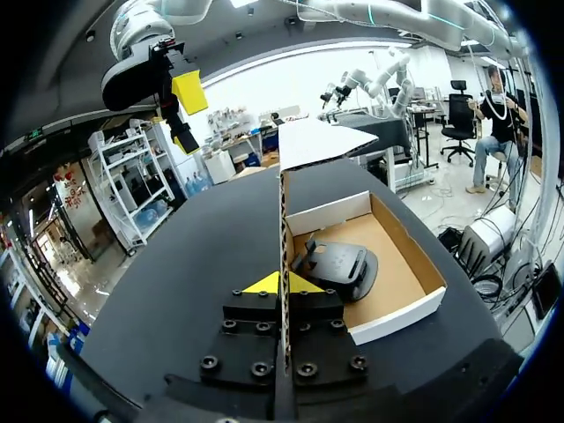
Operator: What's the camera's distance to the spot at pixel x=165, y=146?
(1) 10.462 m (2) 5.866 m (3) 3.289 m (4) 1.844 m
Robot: (3)
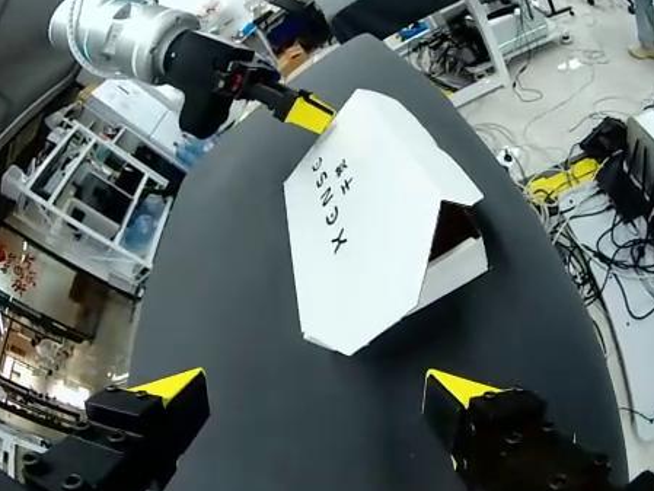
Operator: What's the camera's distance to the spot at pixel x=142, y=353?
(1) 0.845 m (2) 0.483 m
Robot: (2)
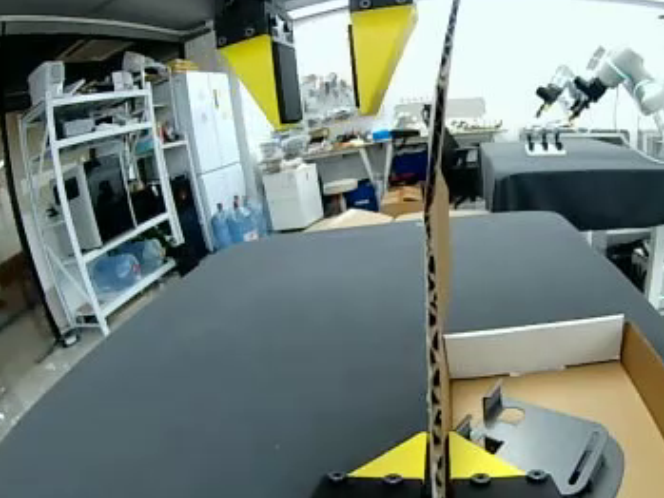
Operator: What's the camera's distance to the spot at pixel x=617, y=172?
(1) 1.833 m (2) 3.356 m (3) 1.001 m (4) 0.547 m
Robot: (3)
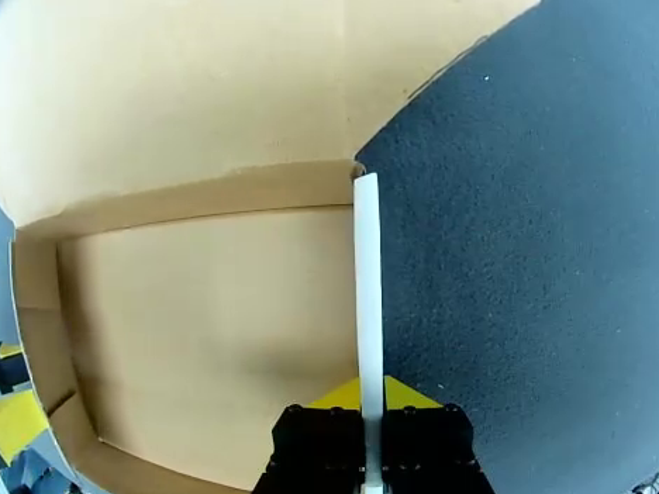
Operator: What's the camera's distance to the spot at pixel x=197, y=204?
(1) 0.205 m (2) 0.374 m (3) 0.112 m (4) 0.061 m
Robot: (3)
